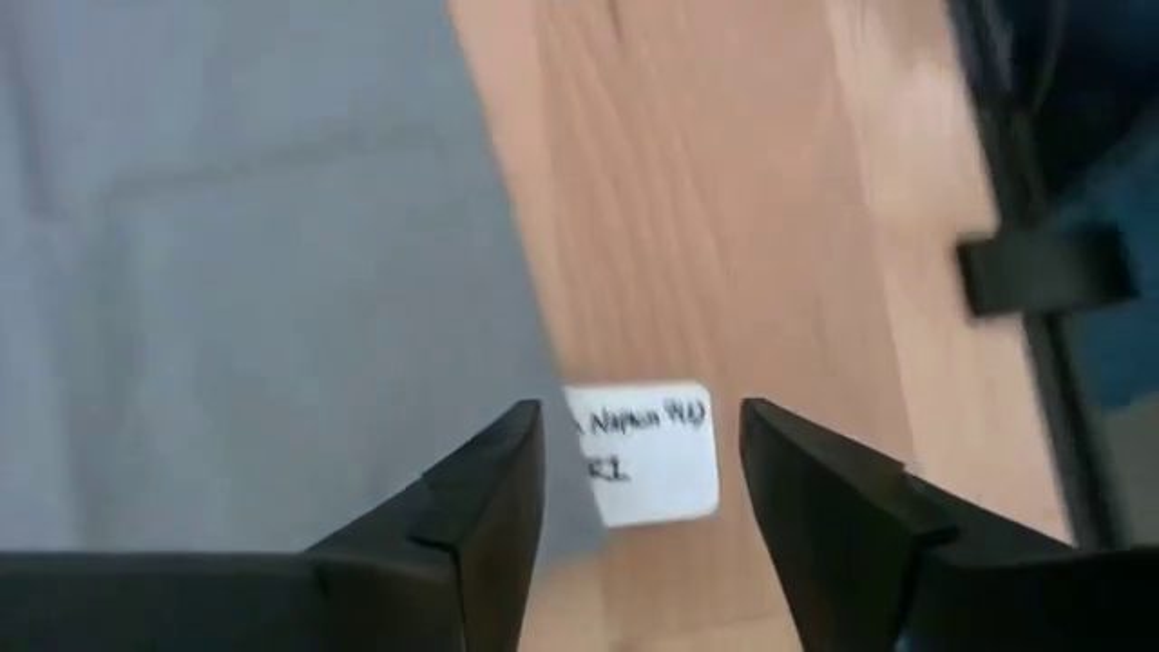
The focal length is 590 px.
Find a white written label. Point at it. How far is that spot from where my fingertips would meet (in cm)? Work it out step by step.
Where the fingertips would meet: at (638, 435), depth ≈ 11.0 cm
White written label: at (645, 451), depth ≈ 15.4 cm
Forward = object depth - fingertip depth = 15.4 - 11.0 = 4.4 cm
Right of the fingertips ≈ 0.6 cm
Down from the fingertips ≈ 1.2 cm
Straight-line distance = sqrt(forward^2 + right^2 + down^2) = sqrt(4.4^2 + 0.6^2 + 1.2^2) = 4.6 cm
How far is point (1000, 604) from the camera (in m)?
0.05
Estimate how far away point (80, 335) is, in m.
0.14
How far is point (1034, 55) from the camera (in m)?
0.19
